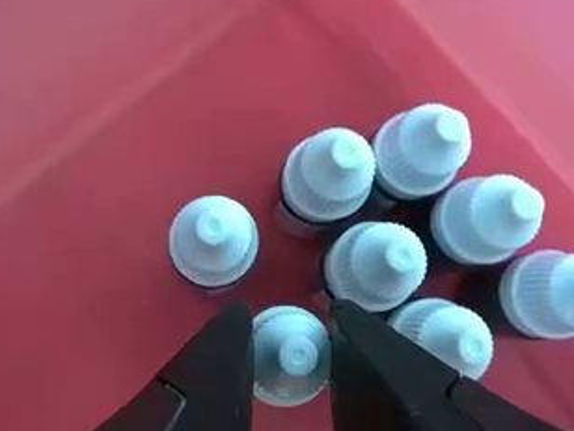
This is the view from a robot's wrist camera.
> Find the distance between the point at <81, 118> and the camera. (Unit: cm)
15.1 centimeters.
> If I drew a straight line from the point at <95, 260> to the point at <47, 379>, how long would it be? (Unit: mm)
30 millimeters.
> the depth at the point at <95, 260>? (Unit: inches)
5.7 inches.
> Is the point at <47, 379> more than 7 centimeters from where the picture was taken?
Yes.
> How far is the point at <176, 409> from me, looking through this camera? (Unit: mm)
65 millimeters.
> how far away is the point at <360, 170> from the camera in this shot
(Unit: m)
0.111 meters.
